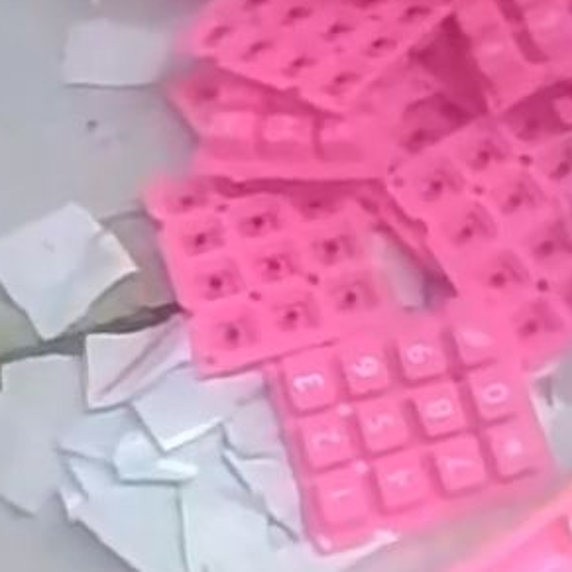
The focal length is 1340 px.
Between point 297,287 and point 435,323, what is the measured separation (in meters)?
0.035

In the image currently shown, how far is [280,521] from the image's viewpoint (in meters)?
0.317

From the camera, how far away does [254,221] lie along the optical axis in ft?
1.119

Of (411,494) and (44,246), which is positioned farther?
(44,246)

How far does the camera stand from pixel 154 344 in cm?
33.3

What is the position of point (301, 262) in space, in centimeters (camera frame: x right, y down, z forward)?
(0.4, -0.6, 33.5)

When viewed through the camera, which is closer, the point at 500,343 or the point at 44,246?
the point at 500,343

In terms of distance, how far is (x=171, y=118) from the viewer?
14.43 inches

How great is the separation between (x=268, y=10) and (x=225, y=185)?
0.163ft

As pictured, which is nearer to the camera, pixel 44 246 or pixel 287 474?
pixel 287 474

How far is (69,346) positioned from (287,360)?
0.185ft

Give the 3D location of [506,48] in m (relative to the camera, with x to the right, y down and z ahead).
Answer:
(0.054, -0.058, 0.322)

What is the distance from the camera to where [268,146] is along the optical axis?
0.331 m

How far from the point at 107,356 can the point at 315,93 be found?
0.274 ft

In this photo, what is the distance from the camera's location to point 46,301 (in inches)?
13.53

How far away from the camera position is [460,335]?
1.046 ft

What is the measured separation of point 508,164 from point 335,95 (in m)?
0.047

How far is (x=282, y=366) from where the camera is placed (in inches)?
12.84

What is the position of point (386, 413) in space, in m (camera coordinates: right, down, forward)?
(0.024, 0.030, 0.320)

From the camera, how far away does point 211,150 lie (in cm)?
33.6

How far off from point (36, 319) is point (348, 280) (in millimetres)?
80
